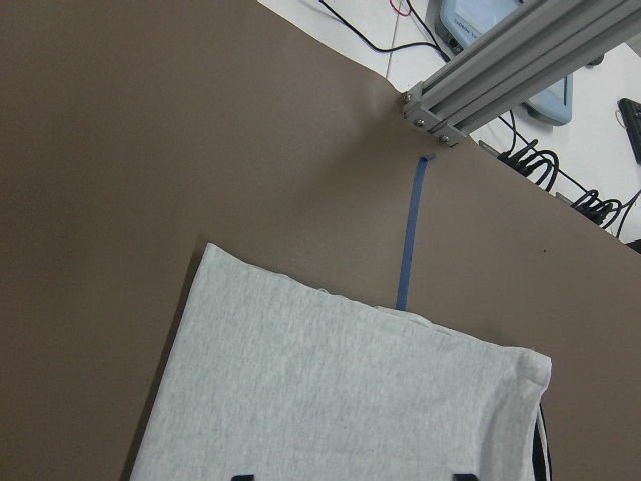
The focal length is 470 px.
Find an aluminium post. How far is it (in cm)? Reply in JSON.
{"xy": [501, 60], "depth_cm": 36.7}
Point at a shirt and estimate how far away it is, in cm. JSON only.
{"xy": [331, 392], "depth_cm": 33.2}
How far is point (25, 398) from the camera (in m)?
0.241
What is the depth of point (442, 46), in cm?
70.8
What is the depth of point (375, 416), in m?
0.347
